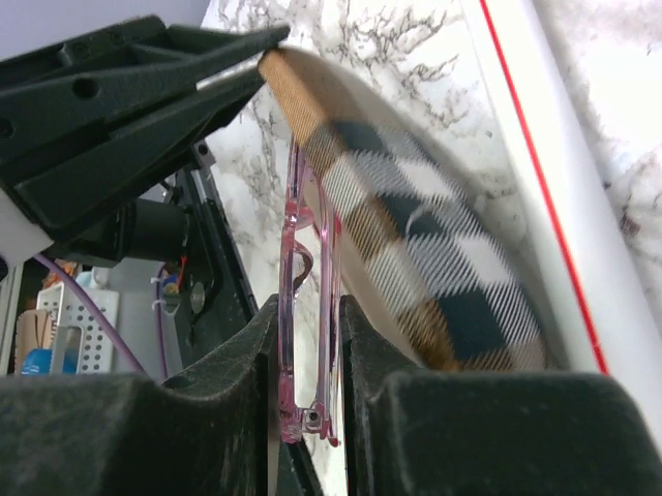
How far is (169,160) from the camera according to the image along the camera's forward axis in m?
0.201

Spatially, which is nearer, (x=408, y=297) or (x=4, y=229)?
(x=408, y=297)

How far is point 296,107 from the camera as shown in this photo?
13.8 cm

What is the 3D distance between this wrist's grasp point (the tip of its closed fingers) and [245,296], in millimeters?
215

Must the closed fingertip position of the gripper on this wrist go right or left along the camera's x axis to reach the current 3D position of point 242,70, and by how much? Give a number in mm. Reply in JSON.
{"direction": "left", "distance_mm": 31}

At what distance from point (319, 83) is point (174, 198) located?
0.380 meters

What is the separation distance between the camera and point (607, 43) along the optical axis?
0.145 meters

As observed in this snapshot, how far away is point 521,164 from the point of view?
0.445 feet

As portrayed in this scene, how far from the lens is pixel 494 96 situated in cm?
14.9

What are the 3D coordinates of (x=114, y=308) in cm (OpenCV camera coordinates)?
(-35.4, 9.3, 64.9)

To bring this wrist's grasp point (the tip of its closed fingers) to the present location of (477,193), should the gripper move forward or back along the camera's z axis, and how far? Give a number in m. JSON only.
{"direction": "forward", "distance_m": 0.030}

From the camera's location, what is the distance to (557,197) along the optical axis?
0.125 metres

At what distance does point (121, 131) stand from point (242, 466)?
150mm

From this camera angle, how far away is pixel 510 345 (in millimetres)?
99

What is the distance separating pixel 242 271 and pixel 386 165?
0.245 meters

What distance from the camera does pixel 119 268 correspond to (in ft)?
2.266

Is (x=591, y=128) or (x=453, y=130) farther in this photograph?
(x=453, y=130)

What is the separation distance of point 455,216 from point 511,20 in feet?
0.278

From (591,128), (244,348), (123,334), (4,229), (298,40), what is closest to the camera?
(244,348)

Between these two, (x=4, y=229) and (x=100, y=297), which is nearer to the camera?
(x=4, y=229)

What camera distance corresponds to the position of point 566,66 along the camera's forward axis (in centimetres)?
15.5

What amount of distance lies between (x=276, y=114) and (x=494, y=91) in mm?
217

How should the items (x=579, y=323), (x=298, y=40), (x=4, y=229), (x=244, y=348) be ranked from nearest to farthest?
(x=244, y=348), (x=579, y=323), (x=4, y=229), (x=298, y=40)

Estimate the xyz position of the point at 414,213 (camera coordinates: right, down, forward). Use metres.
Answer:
(0.022, -0.011, 0.114)

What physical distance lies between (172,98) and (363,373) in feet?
0.455

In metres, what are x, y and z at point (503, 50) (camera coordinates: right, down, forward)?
(0.061, -0.073, 0.145)

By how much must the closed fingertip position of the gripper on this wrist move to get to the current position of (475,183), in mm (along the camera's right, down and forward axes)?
(69, -50, 31)
